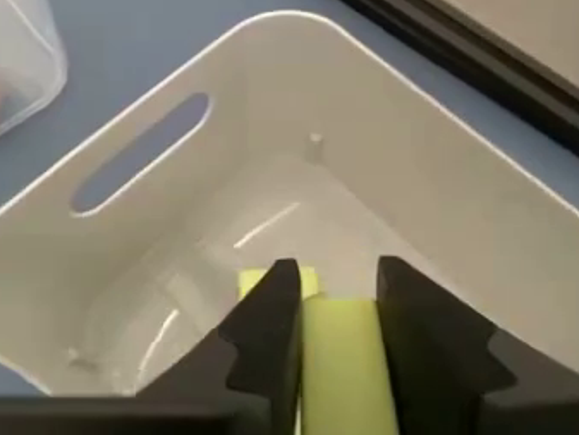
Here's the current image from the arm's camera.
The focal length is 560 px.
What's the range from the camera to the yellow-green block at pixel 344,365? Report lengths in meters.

0.086 m

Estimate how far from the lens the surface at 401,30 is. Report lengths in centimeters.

25.8 cm

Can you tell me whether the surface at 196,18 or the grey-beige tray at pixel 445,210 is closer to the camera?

the grey-beige tray at pixel 445,210

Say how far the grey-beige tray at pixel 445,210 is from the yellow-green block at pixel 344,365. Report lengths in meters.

0.116 m

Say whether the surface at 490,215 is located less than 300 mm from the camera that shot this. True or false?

true

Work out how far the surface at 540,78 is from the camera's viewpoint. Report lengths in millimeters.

242 mm

